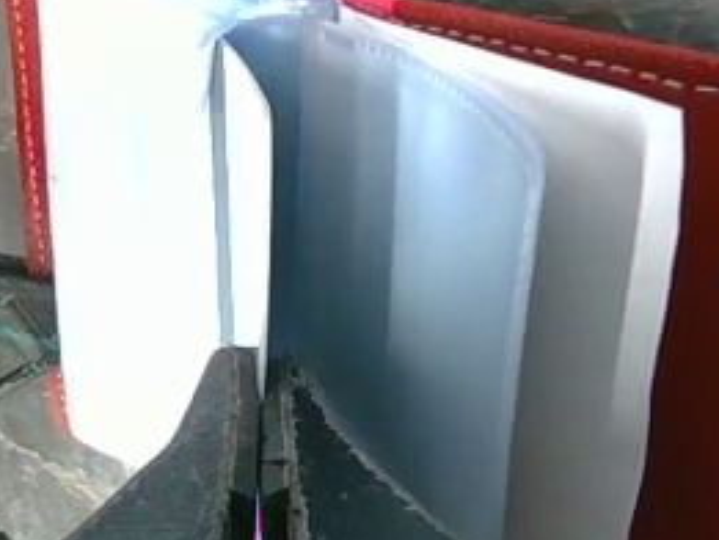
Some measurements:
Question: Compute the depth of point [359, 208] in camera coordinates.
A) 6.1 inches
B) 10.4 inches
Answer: A

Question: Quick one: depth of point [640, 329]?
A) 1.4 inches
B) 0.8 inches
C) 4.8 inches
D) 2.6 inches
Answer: C

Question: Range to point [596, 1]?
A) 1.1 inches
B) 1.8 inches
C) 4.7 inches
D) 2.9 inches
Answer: C

